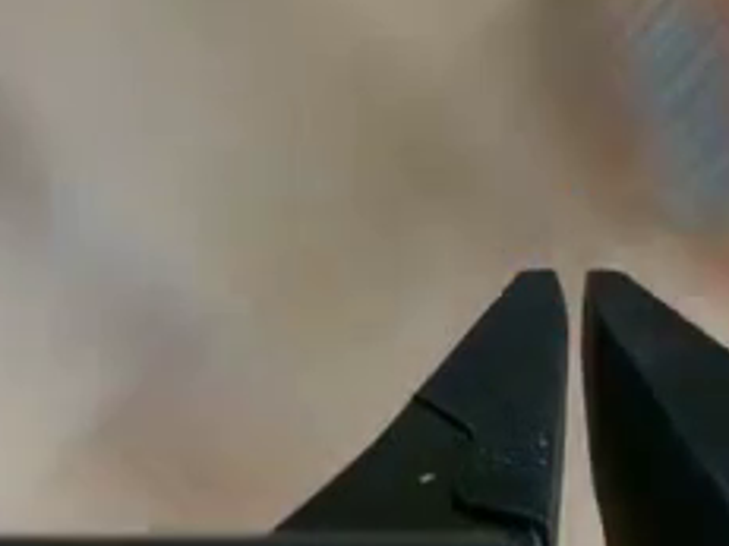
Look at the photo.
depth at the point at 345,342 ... 0.248 m
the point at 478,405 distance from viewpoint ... 0.076 m
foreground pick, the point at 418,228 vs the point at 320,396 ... the point at 418,228
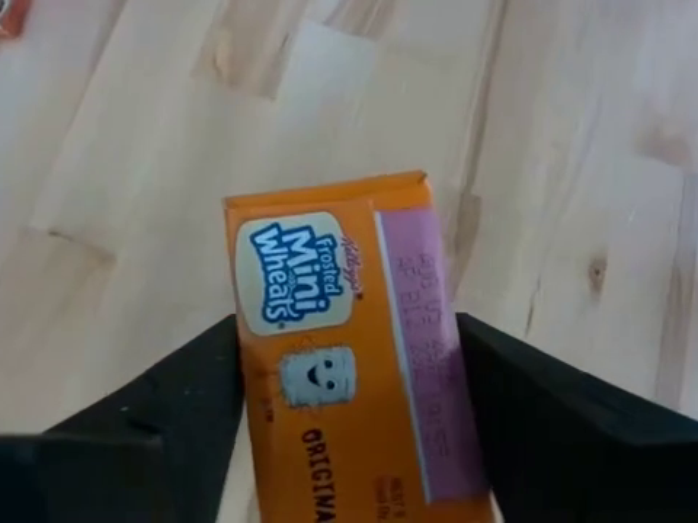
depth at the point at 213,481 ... 0.078 m
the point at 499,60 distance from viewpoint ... 0.249 m
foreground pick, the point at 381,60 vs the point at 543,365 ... the point at 543,365
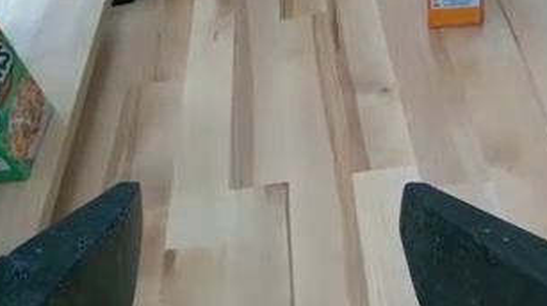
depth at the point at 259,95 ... 0.474 m
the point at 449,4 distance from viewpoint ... 0.460 m
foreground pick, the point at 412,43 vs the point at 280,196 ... the point at 280,196
